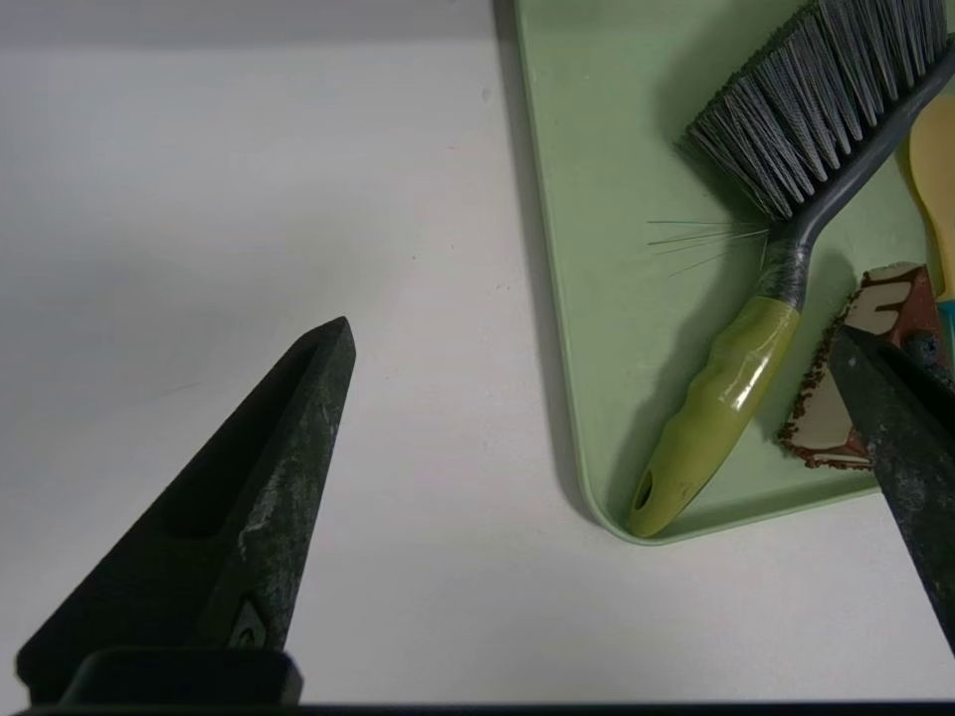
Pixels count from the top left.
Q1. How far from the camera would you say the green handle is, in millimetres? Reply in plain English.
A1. Its depth is about 270 millimeters.

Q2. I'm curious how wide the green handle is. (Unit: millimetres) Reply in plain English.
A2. It measures about 27 millimeters.

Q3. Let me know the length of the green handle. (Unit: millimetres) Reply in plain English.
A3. I'd guess 115 millimeters.

